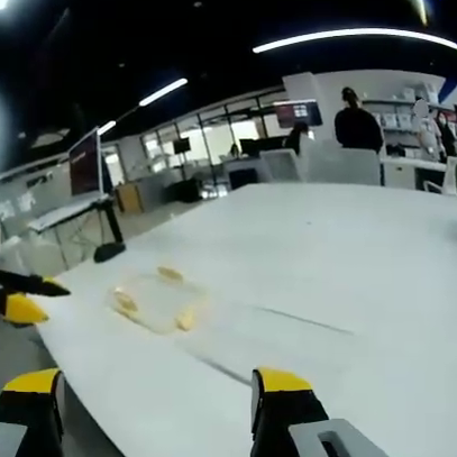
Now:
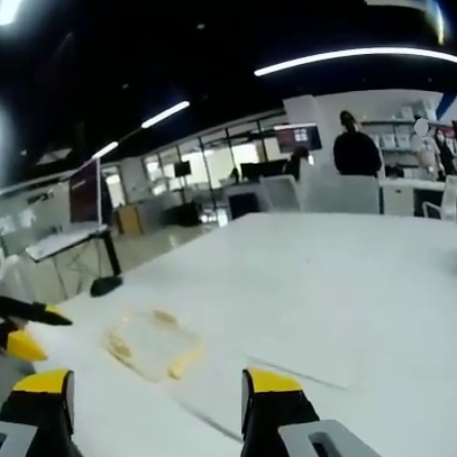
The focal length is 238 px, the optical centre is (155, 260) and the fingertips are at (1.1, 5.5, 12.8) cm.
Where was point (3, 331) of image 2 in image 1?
[2, 297]
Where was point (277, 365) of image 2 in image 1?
[284, 315]
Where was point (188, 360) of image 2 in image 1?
[196, 312]
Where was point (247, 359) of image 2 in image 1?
[254, 310]
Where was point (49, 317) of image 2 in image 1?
[49, 288]
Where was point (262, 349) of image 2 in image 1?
[268, 301]
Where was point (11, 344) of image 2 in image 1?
[11, 307]
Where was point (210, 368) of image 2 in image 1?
[218, 319]
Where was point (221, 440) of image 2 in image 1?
[232, 386]
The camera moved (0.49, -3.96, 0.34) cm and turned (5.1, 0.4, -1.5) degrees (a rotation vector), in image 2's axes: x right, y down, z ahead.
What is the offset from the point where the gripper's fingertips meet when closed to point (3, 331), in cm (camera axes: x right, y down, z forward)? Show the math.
Same point in image 1: (2, 297)
Lens distortion: too large to triangulate
Depth ≈ 22.7 cm
Right of the camera ≈ -17.7 cm
Down from the camera ≈ 8.4 cm
Offset = (right, down, depth) - fingertips = (-17.7, 8.4, 22.7) - (1.1, 5.5, 12.8) = (-18.8, 2.9, 9.9) cm
Would the fingertips close on that exact spot? no
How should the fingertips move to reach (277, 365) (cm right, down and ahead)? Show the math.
Same point in image 1: (284, 315)
Lens distortion: too large to triangulate
Depth ≈ 25.6 cm
Right of the camera ≈ 15.7 cm
Down from the camera ≈ 13.6 cm
Offset = (right, down, depth) - fingertips = (15.7, 13.6, 25.6) - (1.1, 5.5, 12.8) = (14.6, 8.1, 12.8) cm
Would the fingertips close on that exact spot? no
